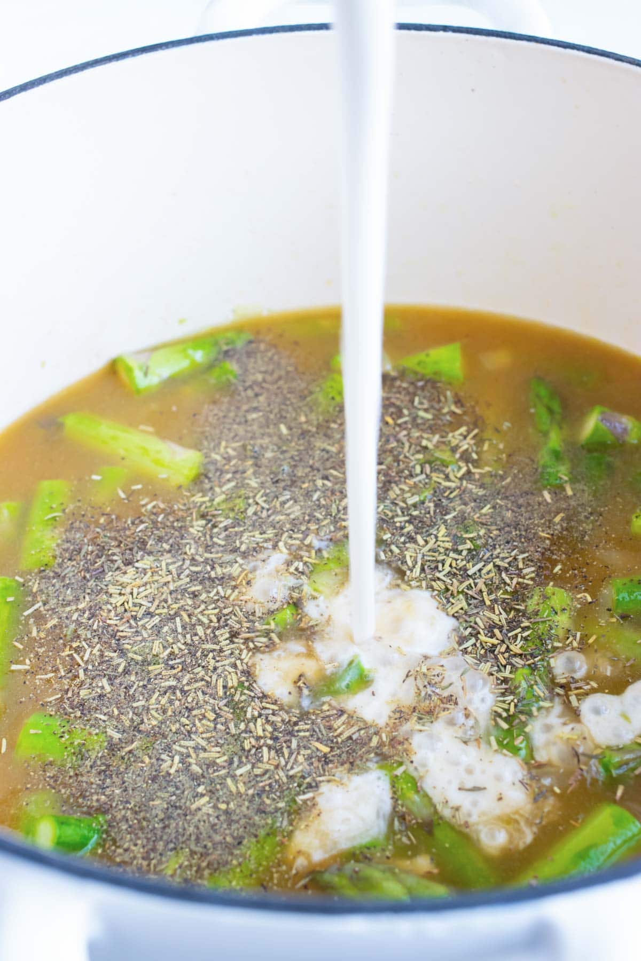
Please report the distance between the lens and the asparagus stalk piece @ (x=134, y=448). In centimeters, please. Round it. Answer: 42 cm
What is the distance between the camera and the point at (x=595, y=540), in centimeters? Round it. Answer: 39 cm
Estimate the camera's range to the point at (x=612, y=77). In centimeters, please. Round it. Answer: 41 cm
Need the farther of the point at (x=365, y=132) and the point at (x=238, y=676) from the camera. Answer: the point at (x=238, y=676)
